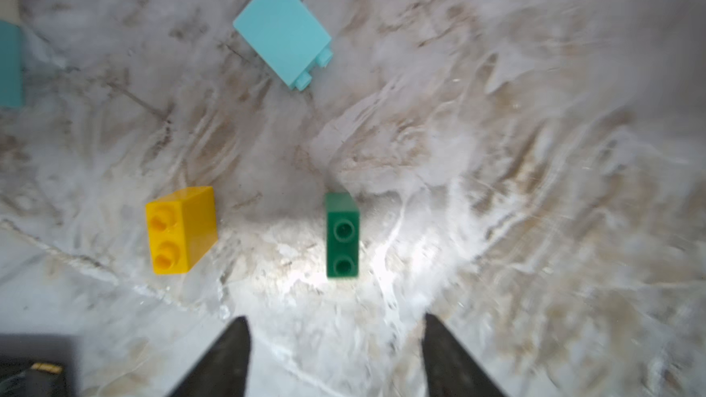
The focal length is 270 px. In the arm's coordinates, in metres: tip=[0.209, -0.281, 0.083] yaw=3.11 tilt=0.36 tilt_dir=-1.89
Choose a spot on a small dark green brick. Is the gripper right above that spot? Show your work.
Small dark green brick: at (343, 236)
Where the gripper would land: (329, 279)
Offset right in the picture ≈ 0.007 m
Offset up in the picture ≈ 0.019 m
Picture right, in the arm's axes = (cos(yaw), sin(yaw)) = (cos(3.11), sin(3.11)) = (-1.000, 0.032)
Picture up, in the arm's axes = (-sin(yaw), cos(yaw)) = (-0.032, -1.000)
Move = offset right · picture right + offset up · picture up = 0.007 · (-1.000, 0.032) + 0.019 · (-0.032, -1.000) = (-0.008, -0.019) m
Goal = tip + move = (0.209, -0.281) + (-0.008, -0.019) = (0.201, -0.300) m
Distance to move = √((-0.008)² + (-0.019)²) = 0.021 m
Lined up (within 0.02 m)? 0.021 ≥ 0.02, so no
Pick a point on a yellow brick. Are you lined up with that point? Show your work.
Yellow brick: at (181, 230)
Where the gripper would land: (329, 279)
Offset right in the picture ≈ -0.068 m
Offset up in the picture ≈ 0.023 m
Picture right, in the arm's axes = (cos(yaw), sin(yaw)) = (cos(3.11), sin(3.11)) = (-1.000, 0.032)
Picture up, in the arm's axes = (-sin(yaw), cos(yaw)) = (-0.032, -1.000)
Move = offset right · picture right + offset up · picture up = -0.068 · (-1.000, 0.032) + 0.023 · (-0.032, -1.000) = (0.067, -0.025) m
Goal = tip + move = (0.209, -0.281) + (0.067, -0.025) = (0.276, -0.306) m
Distance to move = √(0.067² + (-0.025)²) = 0.072 m
Lined up (within 0.02 m)? 0.072 ≥ 0.02, so no
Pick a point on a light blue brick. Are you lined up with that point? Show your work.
Light blue brick: at (280, 29)
Where the gripper would land: (329, 279)
Offset right in the picture ≈ -0.022 m
Offset up in the picture ≈ 0.114 m
Picture right, in the arm's axes = (cos(yaw), sin(yaw)) = (cos(3.11), sin(3.11)) = (-1.000, 0.032)
Picture up, in the arm's axes = (-sin(yaw), cos(yaw)) = (-0.032, -1.000)
Move = offset right · picture right + offset up · picture up = -0.022 · (-1.000, 0.032) + 0.114 · (-0.032, -1.000) = (0.018, -0.115) m
Goal = tip + move = (0.209, -0.281) + (0.018, -0.115) = (0.227, -0.396) m
Distance to move = √(0.018² + (-0.115)²) = 0.116 m
Lined up (within 0.02 m)? 0.116 ≥ 0.02, so no
